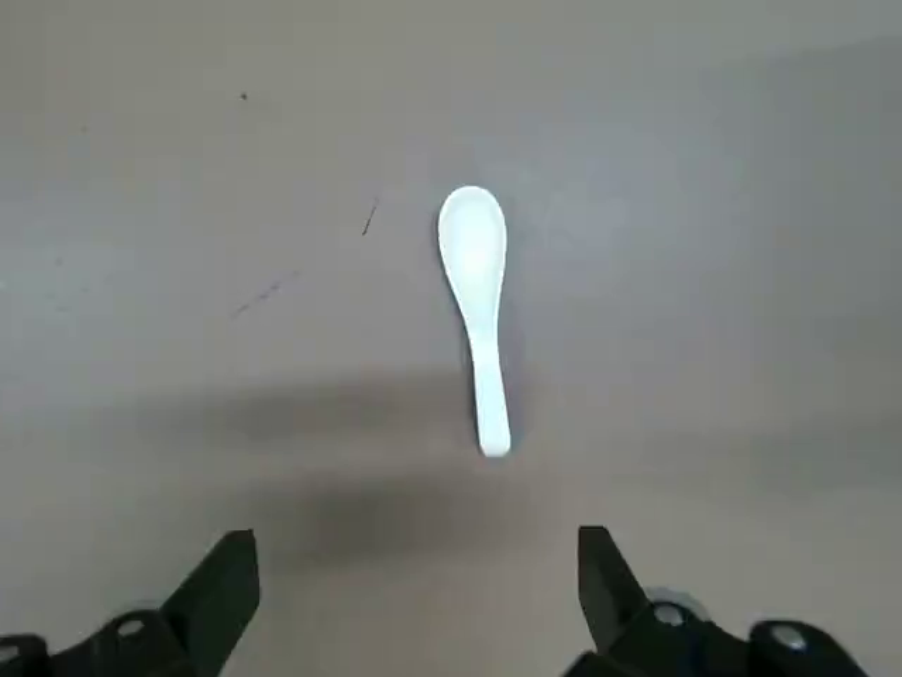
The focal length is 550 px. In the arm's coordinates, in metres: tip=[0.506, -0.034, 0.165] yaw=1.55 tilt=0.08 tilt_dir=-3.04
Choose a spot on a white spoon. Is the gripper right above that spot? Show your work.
White spoon: pixel (471, 217)
Where the gripper would land: (441, 425)
Error right in the picture ≈ 0.018 m
Error up in the picture ≈ 0.115 m
Picture right, in the arm's axes = (cos(yaw), sin(yaw)) = (cos(1.55), sin(1.55)) = (0.021, 1.000)
Picture up, in the arm's axes = (-sin(yaw), cos(yaw)) = (-1.000, 0.021)
Move = error right * picture right + error up * picture up = 0.018 * (0.021, 1.000) + 0.115 * (-1.000, 0.021) = (-0.115, 0.020) m
New position = tip + move = (0.506, -0.034) + (-0.115, 0.020) = (0.391, -0.014) m
Distance to move = sqrt((-0.115)^2 + 0.020^2) = 0.117 m
Lined up (within 0.02 m)? 0.117 >= 0.02, so no
